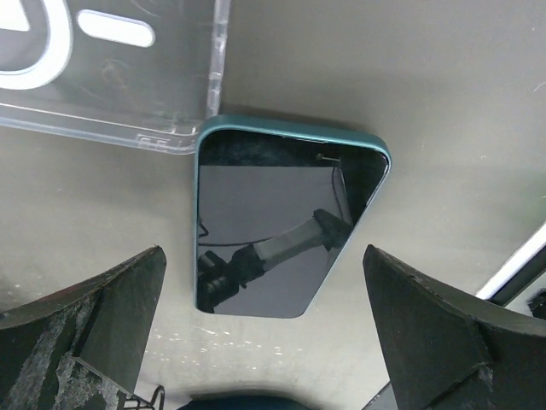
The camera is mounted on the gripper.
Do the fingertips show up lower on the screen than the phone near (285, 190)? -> yes
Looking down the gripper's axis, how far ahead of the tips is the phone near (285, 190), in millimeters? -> ~15 mm
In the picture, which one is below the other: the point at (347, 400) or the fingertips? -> the point at (347, 400)
